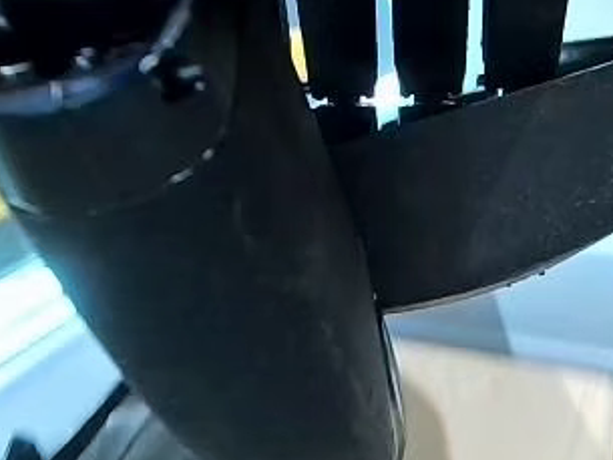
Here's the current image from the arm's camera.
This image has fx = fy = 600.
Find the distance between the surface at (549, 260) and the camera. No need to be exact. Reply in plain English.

8 cm from the camera.

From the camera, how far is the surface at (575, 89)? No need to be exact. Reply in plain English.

Somewhere near 8 cm.

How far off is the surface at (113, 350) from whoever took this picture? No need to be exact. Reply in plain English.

Depth: 7 cm.

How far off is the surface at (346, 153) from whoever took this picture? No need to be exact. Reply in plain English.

8 cm, roughly.

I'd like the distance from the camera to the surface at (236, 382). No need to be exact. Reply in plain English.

7 cm or so.

